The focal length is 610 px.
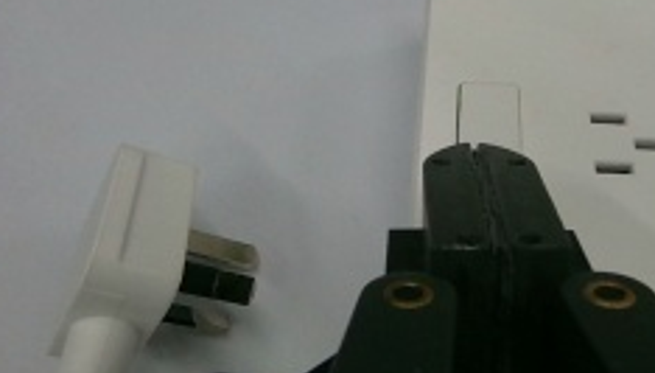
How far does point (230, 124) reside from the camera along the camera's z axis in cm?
17.1

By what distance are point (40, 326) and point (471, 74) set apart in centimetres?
11.4

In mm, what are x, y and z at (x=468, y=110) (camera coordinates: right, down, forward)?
(32, -17, 133)

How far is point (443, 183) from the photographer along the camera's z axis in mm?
92

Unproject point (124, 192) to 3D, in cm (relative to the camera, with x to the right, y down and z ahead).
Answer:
(-3.8, 0.1, 12.3)

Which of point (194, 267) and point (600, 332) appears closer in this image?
point (600, 332)

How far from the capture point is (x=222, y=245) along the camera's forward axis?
0.474 ft

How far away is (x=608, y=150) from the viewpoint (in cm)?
12.3

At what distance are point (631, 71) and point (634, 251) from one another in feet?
0.15

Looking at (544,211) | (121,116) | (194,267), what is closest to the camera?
(544,211)

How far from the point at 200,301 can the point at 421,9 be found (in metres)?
0.10

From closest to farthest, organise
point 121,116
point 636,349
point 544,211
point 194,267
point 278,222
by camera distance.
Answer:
point 636,349 < point 544,211 < point 194,267 < point 278,222 < point 121,116

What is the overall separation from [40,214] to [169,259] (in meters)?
0.07

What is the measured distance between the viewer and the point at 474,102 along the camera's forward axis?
0.438ft

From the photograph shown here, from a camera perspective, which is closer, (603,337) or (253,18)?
(603,337)

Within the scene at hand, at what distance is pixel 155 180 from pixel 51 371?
52 mm

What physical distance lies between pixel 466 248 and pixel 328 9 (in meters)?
0.13

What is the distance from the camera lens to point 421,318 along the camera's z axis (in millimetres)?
67

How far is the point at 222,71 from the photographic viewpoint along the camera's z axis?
18.1cm

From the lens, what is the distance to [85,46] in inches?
7.62

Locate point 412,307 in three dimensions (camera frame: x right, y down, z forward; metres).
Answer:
(0.010, 0.014, 0.069)

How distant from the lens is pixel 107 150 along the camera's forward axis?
17.3cm

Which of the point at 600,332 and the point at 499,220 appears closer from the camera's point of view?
the point at 600,332
